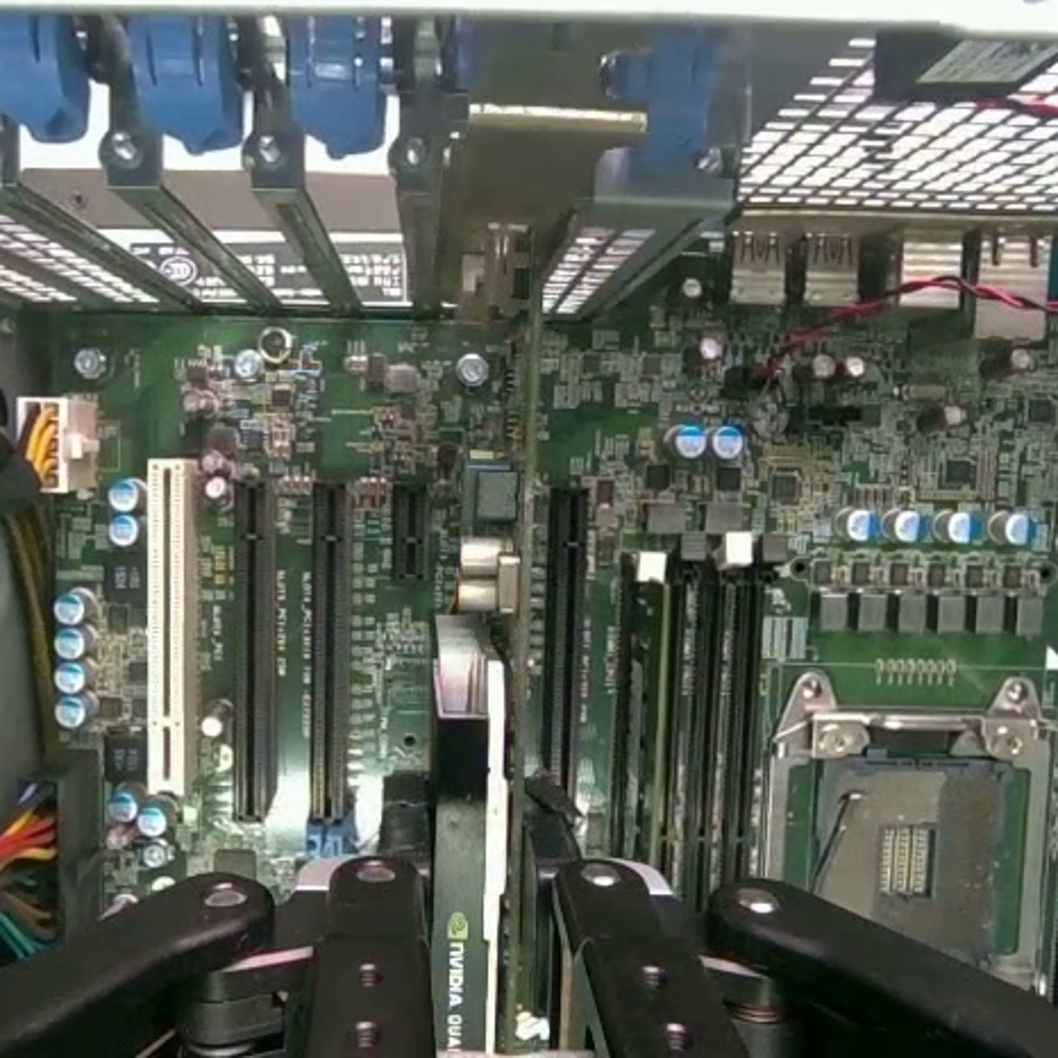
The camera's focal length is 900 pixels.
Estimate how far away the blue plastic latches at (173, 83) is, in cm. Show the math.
Physical span: about 1.2 cm
Endpoints: (138, 90), (234, 72)
Span in the image = sqrt((234 - 138)^2 + (90 - 72)^2) = 98 px
Depth = focal length * physical span / span in the image = 900 * 1.2 / 98 = 11.0 cm
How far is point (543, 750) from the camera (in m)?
0.24
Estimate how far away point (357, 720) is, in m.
0.24
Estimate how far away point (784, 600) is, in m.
0.24
